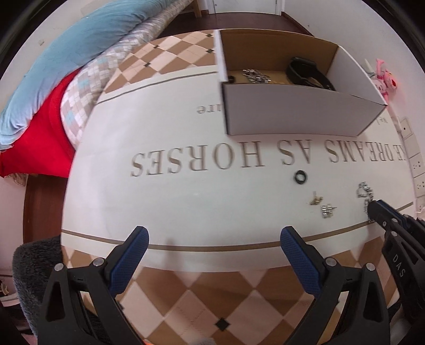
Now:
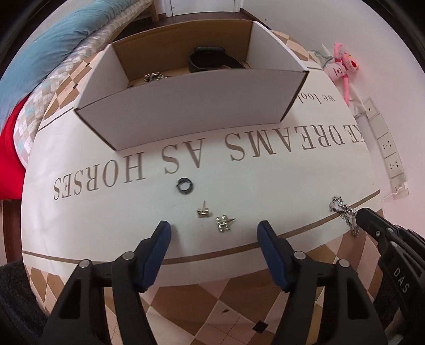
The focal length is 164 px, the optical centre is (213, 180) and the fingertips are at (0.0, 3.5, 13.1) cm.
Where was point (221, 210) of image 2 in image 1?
[326, 199]
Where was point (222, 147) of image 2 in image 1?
[323, 150]
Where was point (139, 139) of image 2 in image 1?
[256, 129]
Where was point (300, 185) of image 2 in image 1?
[370, 188]
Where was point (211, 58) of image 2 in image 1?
[304, 69]
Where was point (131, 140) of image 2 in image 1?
[250, 129]
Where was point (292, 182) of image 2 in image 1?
[366, 185]
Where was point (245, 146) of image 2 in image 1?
[338, 152]
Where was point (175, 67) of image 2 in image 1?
[268, 68]
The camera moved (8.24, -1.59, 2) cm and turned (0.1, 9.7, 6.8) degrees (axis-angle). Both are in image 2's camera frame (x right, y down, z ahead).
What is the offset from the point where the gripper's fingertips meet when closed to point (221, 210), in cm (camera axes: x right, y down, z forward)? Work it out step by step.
Same point in image 1: (326, 199)
Lens distortion: too large to triangulate
Depth by eye ~ 13.0 cm
Right of the camera = (x - centre x) * depth / focal length = (221 - 213) * 13.0 / 164 = 0.6 cm
Down from the camera = (y - centre y) * depth / focal length = (210 - 180) * 13.0 / 164 = 2.4 cm
From the fingertips = (right, down, depth) - fingertips = (0.6, 2.4, 13.0) - (0.0, 3.5, 13.1) = (0.6, -1.1, -0.1) cm
Would the fingertips close on that exact spot? maybe
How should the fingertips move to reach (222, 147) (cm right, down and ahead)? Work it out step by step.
Same point in image 1: (323, 150)
Lens distortion: too large to triangulate
Depth by eye ~ 14.6 cm
Right of the camera = (x - centre x) * depth / focal length = (222 - 213) * 14.6 / 164 = 0.8 cm
Down from the camera = (y - centre y) * depth / focal length = (147 - 180) * 14.6 / 164 = -2.9 cm
From the fingertips = (right, down, depth) - fingertips = (0.8, -2.9, 14.6) - (0.0, 3.5, 13.1) = (0.8, -6.4, 1.5) cm
Would the fingertips close on that exact spot? no
